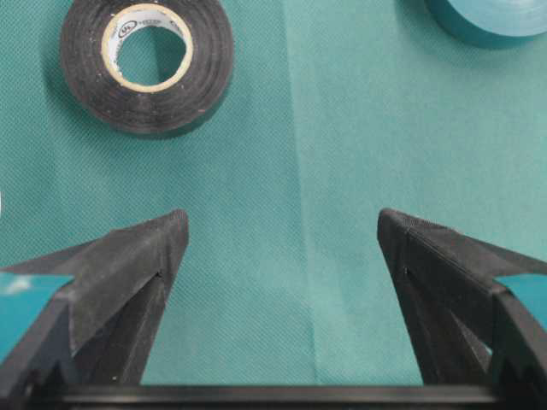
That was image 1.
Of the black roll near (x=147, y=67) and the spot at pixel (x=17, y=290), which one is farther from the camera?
The black roll near (x=147, y=67).
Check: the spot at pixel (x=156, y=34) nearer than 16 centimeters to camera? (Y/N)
N.
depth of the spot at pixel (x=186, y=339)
23.3 centimeters.
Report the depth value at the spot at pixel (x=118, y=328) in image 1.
13.4 centimeters.
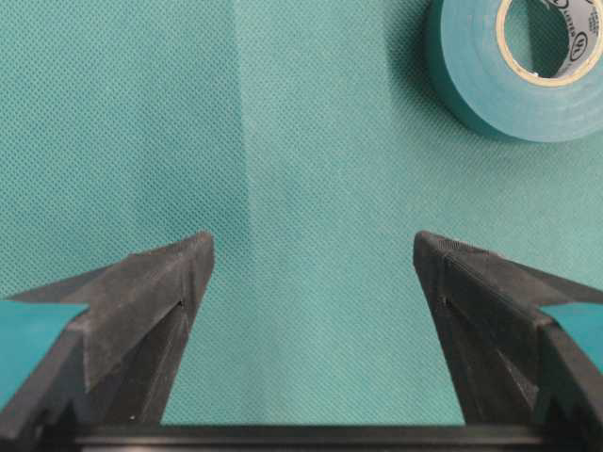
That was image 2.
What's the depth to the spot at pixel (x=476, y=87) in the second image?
19.4 centimeters.
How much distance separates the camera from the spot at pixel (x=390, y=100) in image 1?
24.6 centimeters.
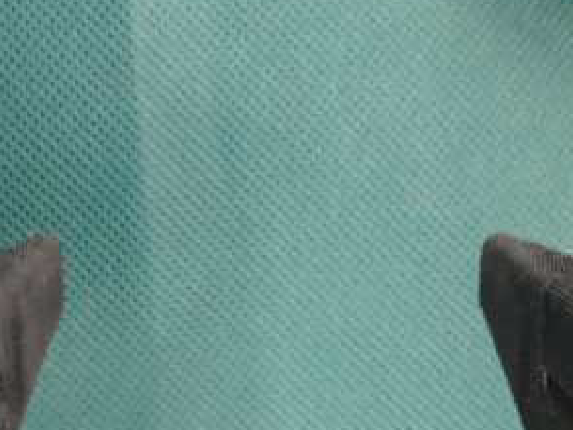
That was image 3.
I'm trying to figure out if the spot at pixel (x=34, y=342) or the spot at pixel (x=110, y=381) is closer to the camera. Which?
The spot at pixel (x=34, y=342).
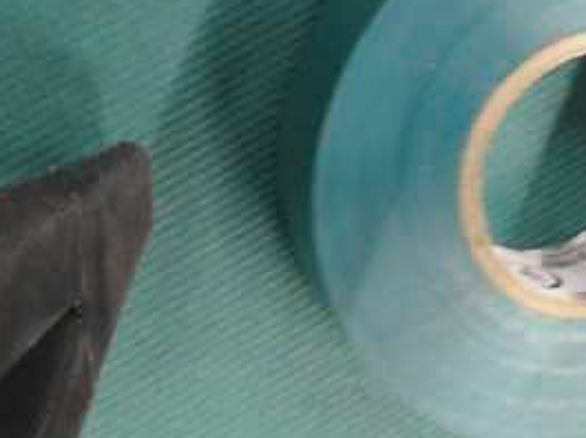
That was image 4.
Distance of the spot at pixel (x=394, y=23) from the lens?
16.2 centimeters.
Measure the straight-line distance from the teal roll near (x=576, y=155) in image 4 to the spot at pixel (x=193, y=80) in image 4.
5.6 centimeters.
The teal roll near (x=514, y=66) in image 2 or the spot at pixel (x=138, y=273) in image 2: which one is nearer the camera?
The spot at pixel (x=138, y=273) in image 2.
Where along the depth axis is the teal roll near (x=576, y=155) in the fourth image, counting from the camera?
19.5 centimeters.
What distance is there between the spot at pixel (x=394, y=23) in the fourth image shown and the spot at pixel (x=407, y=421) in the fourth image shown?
6.4 centimeters.
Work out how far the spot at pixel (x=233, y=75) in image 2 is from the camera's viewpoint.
20.3 centimeters.
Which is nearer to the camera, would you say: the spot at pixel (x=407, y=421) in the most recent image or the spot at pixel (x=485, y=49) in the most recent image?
The spot at pixel (x=485, y=49) in the most recent image.
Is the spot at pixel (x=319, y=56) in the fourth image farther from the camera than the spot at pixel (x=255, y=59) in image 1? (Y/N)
N.
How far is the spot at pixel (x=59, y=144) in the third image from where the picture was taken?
20.0 centimeters.
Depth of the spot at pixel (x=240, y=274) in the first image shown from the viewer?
23.7 centimeters.
